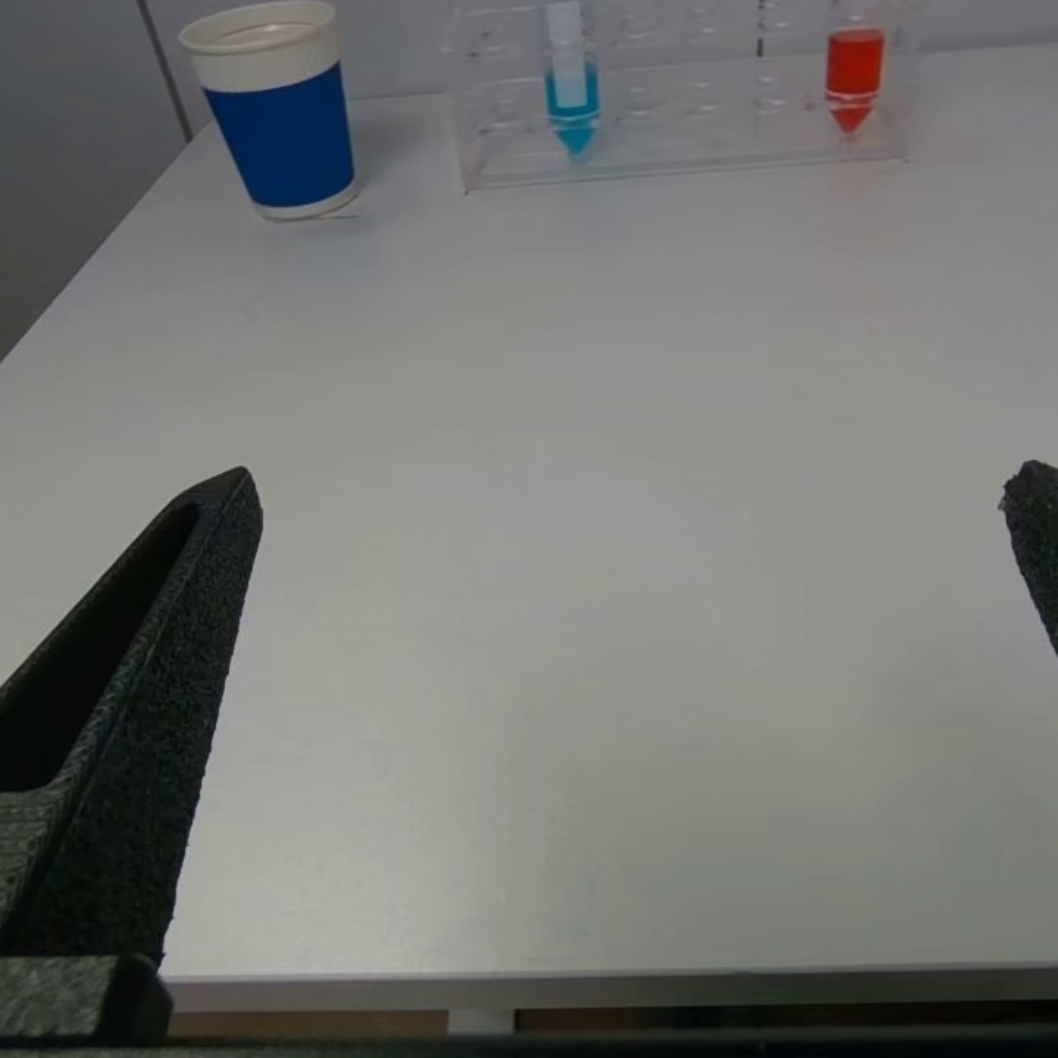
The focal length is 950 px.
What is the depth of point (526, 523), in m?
0.314
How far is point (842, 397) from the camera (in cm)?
34.8
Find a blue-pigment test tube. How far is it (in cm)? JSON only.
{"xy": [569, 68], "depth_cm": 48.9}
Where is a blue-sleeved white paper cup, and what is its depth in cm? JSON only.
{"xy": [262, 46], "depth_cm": 45.5}
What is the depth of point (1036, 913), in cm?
20.5
